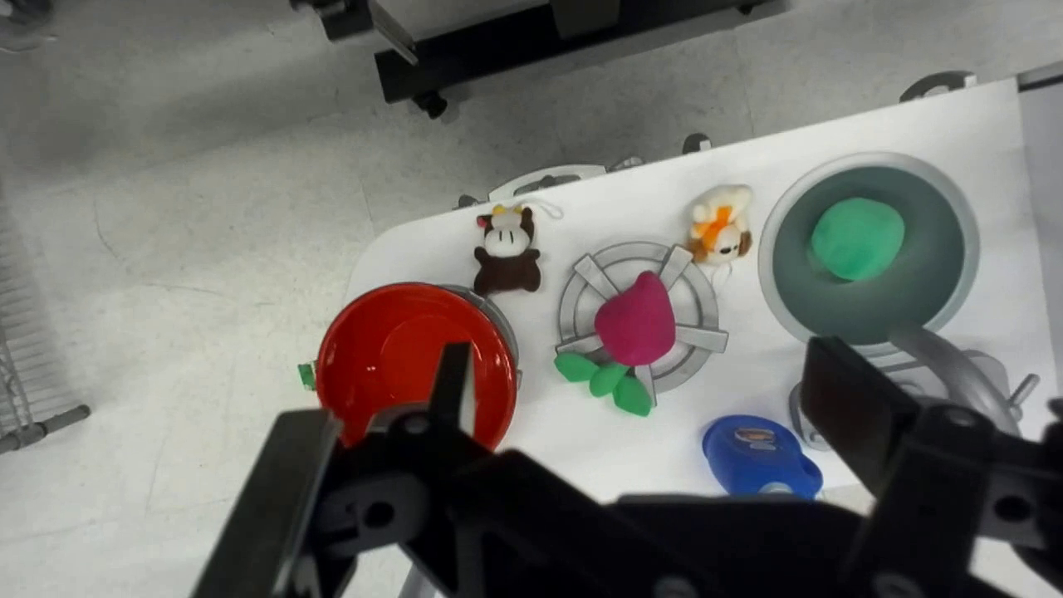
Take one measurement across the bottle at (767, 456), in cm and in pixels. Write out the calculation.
Physical size ≈ 7.8 cm
Opposite edges: (704, 453), (808, 458)
Size in pixels = √((808 − 704)² + (458 − 453)²) = 104 px
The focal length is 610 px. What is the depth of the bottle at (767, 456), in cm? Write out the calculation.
Distance from the camera = focal length × physical size ÷ size in pixels = 610 × 7.8 ÷ 104 = 45.8 cm
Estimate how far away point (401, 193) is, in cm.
100.7
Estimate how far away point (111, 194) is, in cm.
105.7
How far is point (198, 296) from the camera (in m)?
1.068
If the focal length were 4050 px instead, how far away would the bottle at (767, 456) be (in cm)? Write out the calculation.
Distance from the camera = focal length × physical size ÷ size in pixels = 4050 × 7.8 ÷ 104 = 303.8 cm
